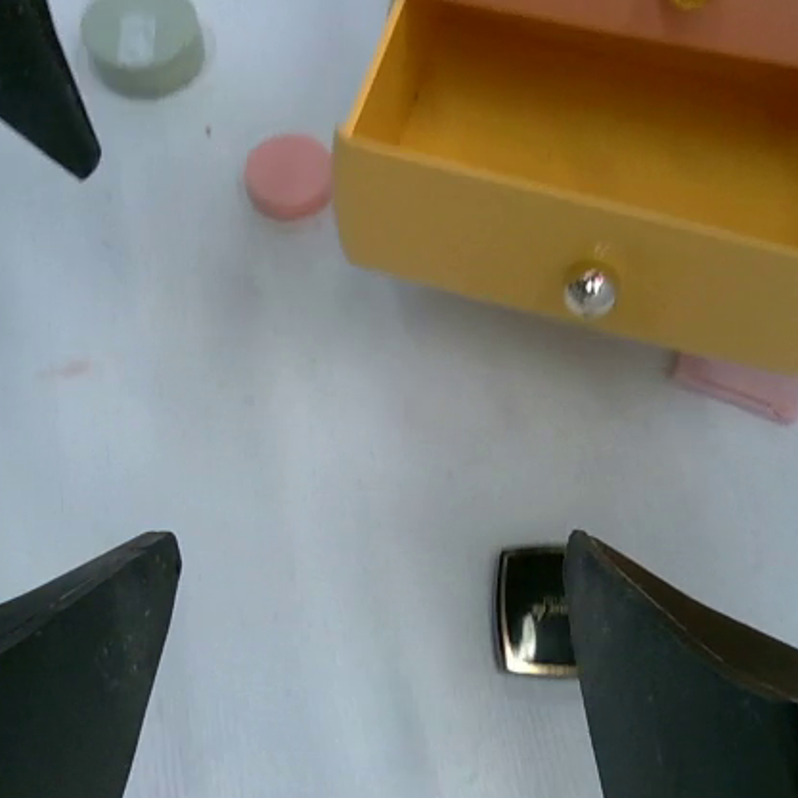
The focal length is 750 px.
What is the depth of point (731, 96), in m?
0.38
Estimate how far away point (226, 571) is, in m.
0.40
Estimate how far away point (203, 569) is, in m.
0.40
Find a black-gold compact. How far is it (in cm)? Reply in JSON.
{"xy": [529, 601], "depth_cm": 37.7}
